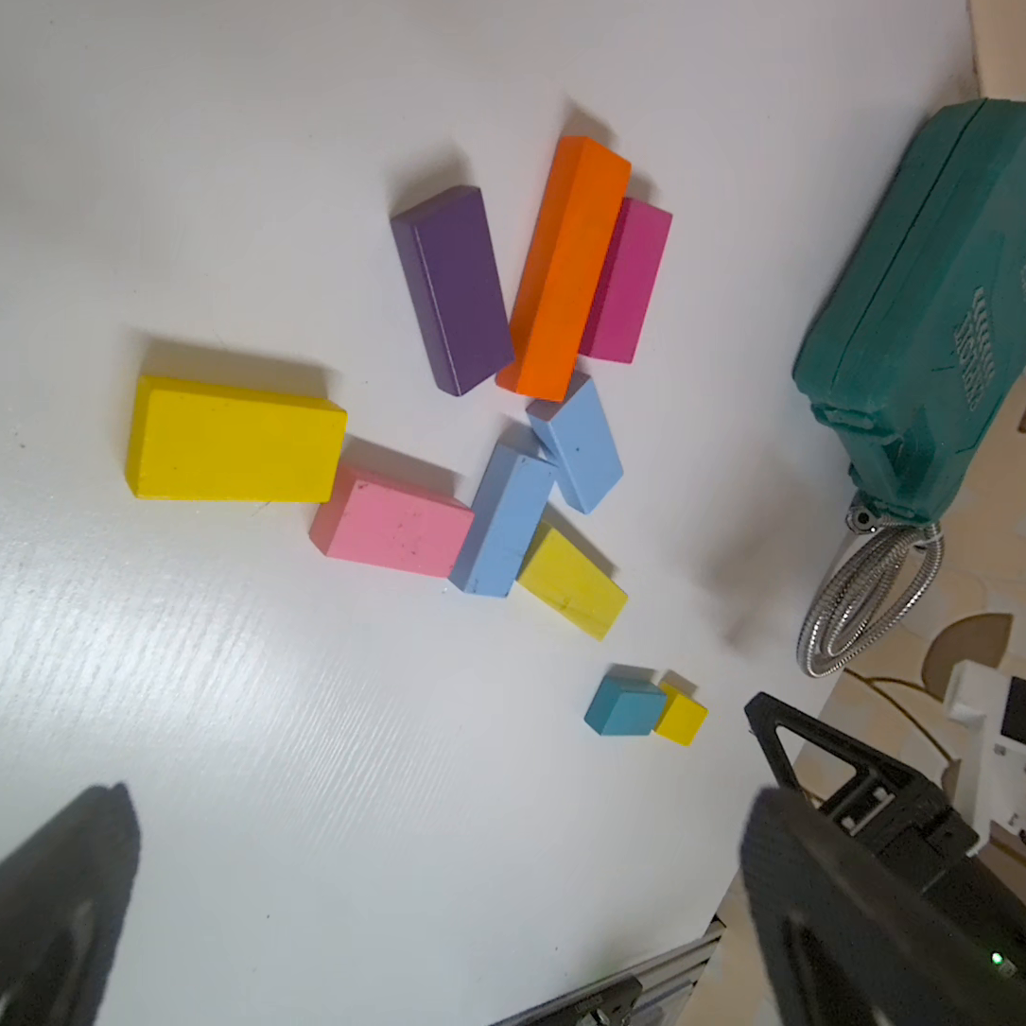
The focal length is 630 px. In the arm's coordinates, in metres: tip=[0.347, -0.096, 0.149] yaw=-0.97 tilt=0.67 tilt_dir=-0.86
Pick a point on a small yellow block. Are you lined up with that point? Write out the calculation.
Small yellow block: at (218, 443)
Where the gripper would land if lowered vertically: (169, 496)
Gap right in the image: about 0.012 m
Gap up in the image: about 0.018 m
Image right, in the arm's axes = (cos(yaw), sin(yaw)) = (cos(-0.97), sin(-0.97)) = (0.565, -0.825)
Image up, in the arm's axes = (-sin(yaw), cos(yaw)) = (0.825, 0.565)
Move = gap right * image right + gap up * image up = 0.012 * (0.565, -0.825) + 0.018 * (0.825, 0.565) = (0.022, 0.000) m
Target = tip + move = (0.347, -0.096) + (0.022, 0.000) = (0.369, -0.096) m
Distance to move = sqrt(0.022^2 + 0.000^2) = 0.022 m
Lined up (within 0.02 m)? 0.022 >= 0.02, so no
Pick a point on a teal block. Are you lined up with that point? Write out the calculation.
Teal block: at (628, 703)
Where the gripper would land if lowered vertically: (169, 496)
Gap right in the image: about 0.230 m
Gap up in the image: about -0.190 m
Image right, in the arm's axes = (cos(yaw), sin(yaw)) = (cos(-0.97), sin(-0.97)) = (0.565, -0.825)
Image up, in the arm's axes = (-sin(yaw), cos(yaw)) = (0.825, 0.565)
Move = gap right * image right + gap up * image up = 0.230 * (0.565, -0.825) + (-0.190) * (0.825, 0.565) = (-0.027, -0.297) m
Target = tip + move = (0.347, -0.096) + (-0.027, -0.297) = (0.320, -0.393) m
Distance to move = sqrt((-0.027)^2 + (-0.297)^2) = 0.298 m
Lined up (within 0.02 m)? 0.298 >= 0.02, so no
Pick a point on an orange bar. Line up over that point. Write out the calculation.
Orange bar: at (590, 174)
Where the gripper would land if lowered vertically: (169, 496)
Gap right in the image: about 0.156 m
Gap up in the image: about 0.084 m
Image right, in the arm's axes = (cos(yaw), sin(yaw)) = (cos(-0.97), sin(-0.97)) = (0.565, -0.825)
Image up, in the arm's axes = (-sin(yaw), cos(yaw)) = (0.825, 0.565)
Move = gap right * image right + gap up * image up = 0.156 * (0.565, -0.825) + 0.084 * (0.825, 0.565) = (0.157, -0.081) m
Target = tip + move = (0.347, -0.096) + (0.157, -0.081) = (0.504, -0.177) m
Distance to move = sqrt(0.157^2 + (-0.081)^2) = 0.177 m
Lined up already (within 0.02 m)? 0.177 >= 0.02, so no
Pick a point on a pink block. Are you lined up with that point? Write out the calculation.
Pink block: at (634, 257)
Where the gripper would land if lowered vertically: (169, 496)
Gap right in the image: about 0.184 m
Gap up in the image: about 0.055 m
Image right, in the arm's axes = (cos(yaw), sin(yaw)) = (cos(-0.97), sin(-0.97)) = (0.565, -0.825)
Image up, in the arm's axes = (-sin(yaw), cos(yaw)) = (0.825, 0.565)
Move = gap right * image right + gap up * image up = 0.184 * (0.565, -0.825) + 0.055 * (0.825, 0.565) = (0.149, -0.121) m
Target = tip + move = (0.347, -0.096) + (0.149, -0.121) = (0.496, -0.217) m
Distance to move = sqrt(0.149^2 + (-0.121)^2) = 0.192 m
Lined up (within 0.02 m)? 0.192 >= 0.02, so no
